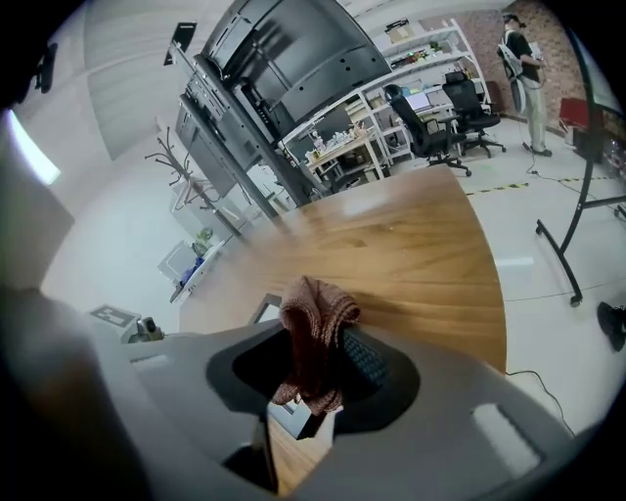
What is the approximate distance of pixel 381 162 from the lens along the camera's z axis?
86.85 inches

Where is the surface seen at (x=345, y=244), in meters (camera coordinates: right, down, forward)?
(0.047, -0.009, 0.231)

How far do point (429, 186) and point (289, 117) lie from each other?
19.58 inches

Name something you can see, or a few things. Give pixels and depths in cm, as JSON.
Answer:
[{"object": "cloth", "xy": [315, 328], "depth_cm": 9.1}]

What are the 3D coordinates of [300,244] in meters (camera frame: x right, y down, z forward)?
(-0.033, -0.012, 0.317)

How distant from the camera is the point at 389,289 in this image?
0.453ft

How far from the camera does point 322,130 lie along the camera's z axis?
218.3 cm

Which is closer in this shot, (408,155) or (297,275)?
(297,275)

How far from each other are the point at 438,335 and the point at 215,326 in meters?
0.375

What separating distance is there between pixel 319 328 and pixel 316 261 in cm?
15.3

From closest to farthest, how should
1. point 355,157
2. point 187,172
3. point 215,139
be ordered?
point 215,139
point 187,172
point 355,157

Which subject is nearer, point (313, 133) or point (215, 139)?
point (215, 139)

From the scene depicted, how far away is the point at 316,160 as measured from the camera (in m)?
2.012

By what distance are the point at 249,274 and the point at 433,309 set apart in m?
0.367

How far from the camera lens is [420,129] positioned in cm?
104.6

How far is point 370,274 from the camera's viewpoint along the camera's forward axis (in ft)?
0.541

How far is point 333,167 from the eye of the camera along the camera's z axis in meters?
1.344

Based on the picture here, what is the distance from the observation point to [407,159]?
2.143 m
